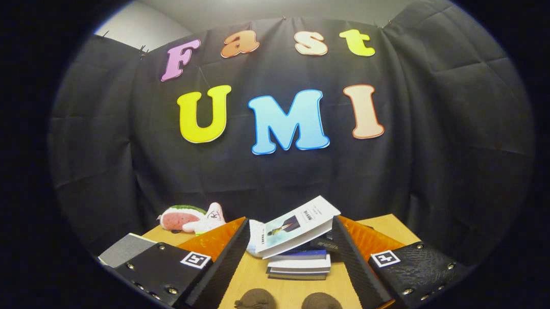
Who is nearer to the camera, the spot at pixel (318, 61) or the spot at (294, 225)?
the spot at (294, 225)
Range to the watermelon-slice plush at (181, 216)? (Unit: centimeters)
59.6 centimetres
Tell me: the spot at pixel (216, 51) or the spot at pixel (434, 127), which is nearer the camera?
the spot at pixel (434, 127)
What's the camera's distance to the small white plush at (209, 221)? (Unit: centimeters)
54.4 centimetres
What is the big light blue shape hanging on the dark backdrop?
A letter M.
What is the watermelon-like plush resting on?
It is resting on the wooden table.
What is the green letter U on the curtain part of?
The U is yellow; it's part of "UMI".
